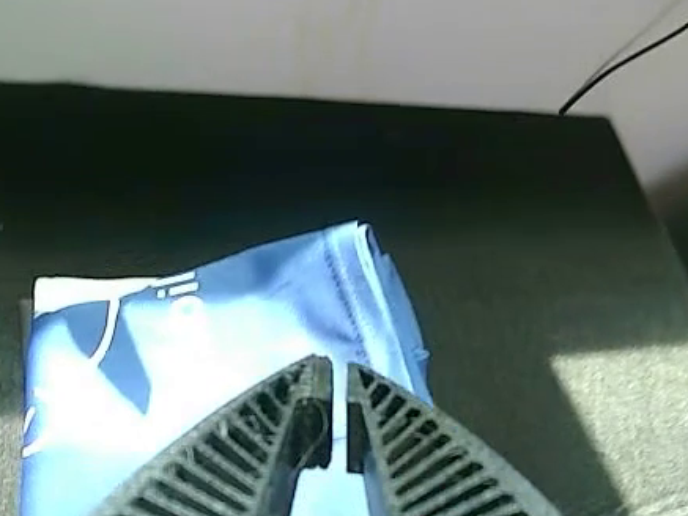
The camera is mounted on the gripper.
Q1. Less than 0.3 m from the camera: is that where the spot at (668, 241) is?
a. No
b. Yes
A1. a

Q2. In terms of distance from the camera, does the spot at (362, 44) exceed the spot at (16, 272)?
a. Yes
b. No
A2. a

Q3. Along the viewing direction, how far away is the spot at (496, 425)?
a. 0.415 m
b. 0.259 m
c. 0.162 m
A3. a

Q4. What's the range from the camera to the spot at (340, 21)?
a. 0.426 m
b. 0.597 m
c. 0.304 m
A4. a

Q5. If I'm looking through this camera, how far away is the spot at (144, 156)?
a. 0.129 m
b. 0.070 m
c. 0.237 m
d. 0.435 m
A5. d

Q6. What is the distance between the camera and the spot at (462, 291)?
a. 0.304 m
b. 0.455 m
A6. b

